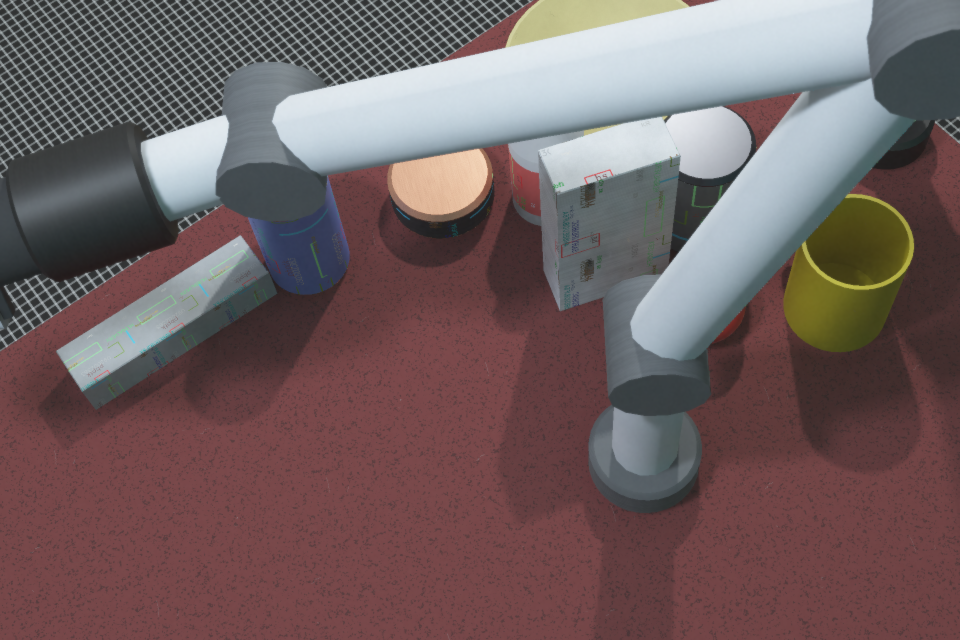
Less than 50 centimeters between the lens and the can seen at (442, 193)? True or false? false
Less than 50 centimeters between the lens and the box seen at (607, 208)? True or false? false
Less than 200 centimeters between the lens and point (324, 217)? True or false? true
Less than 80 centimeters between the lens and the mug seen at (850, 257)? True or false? false
